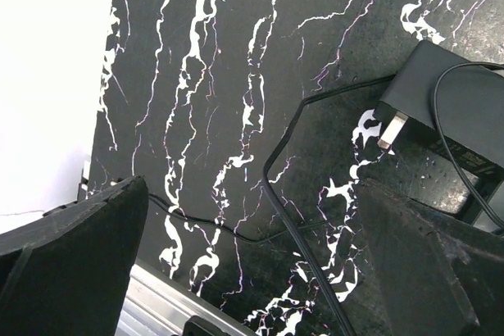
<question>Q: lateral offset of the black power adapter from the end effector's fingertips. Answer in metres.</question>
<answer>right: 0.12</answer>
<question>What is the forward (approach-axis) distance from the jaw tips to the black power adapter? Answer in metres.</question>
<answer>0.04</answer>
